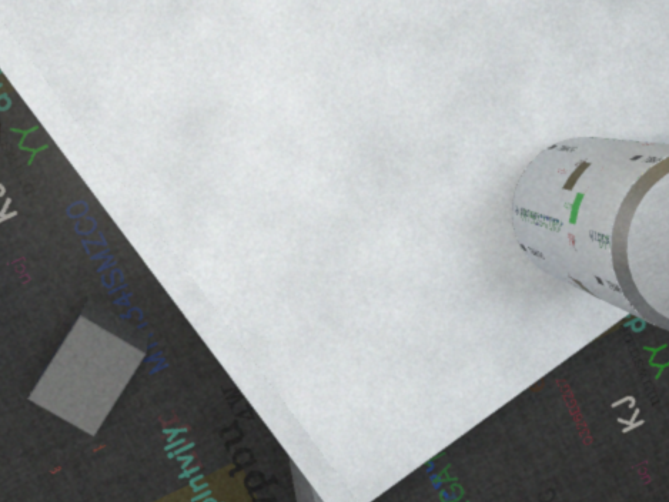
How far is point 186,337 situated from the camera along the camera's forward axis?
0.73 metres

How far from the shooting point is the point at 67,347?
0.66 meters

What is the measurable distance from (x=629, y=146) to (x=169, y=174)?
0.19 metres

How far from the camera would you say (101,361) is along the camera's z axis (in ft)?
2.19

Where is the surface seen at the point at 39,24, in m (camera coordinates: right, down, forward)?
(-0.124, -0.095, 0.449)

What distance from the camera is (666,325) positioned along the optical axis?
0.38 metres

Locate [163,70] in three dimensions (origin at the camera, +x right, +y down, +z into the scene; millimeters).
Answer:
(-73, -77, 459)

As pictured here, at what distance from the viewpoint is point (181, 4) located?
1.497ft

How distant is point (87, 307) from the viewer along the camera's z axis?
692 mm

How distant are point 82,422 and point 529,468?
321 millimetres

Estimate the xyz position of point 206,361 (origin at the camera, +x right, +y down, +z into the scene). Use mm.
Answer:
(-88, 75, 735)

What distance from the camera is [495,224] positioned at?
19.26 inches

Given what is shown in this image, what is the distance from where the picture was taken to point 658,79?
490 mm

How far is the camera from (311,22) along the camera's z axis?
46.5 cm
